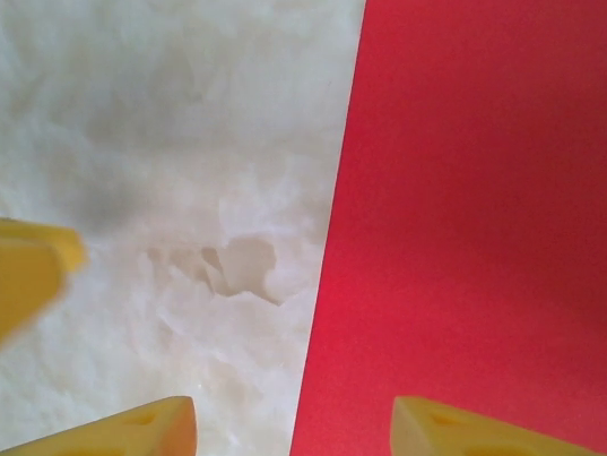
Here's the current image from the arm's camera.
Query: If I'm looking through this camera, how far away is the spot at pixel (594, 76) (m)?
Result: Approx. 0.124 m
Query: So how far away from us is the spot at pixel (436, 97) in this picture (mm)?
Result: Approx. 145 mm
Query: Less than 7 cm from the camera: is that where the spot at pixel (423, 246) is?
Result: No
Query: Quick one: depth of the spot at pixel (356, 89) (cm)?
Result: Approx. 15.9 cm
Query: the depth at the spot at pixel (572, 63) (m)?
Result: Approx. 0.127 m
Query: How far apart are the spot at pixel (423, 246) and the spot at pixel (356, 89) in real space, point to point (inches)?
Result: Approx. 2.3 in
